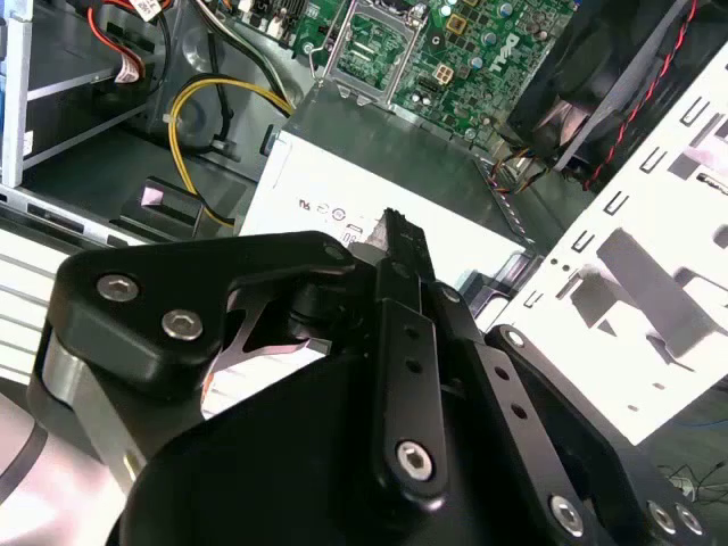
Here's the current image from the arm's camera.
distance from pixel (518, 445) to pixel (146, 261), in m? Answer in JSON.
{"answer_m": 0.074}
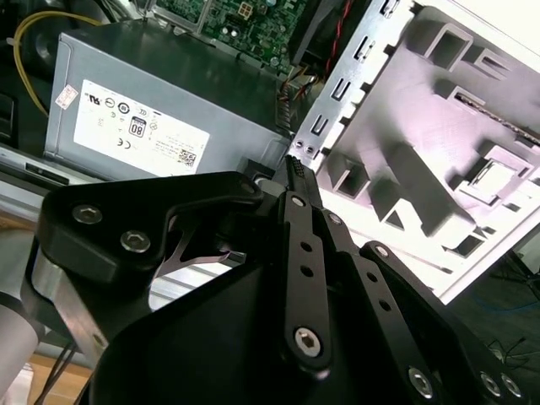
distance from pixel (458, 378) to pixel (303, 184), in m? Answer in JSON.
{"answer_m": 0.096}
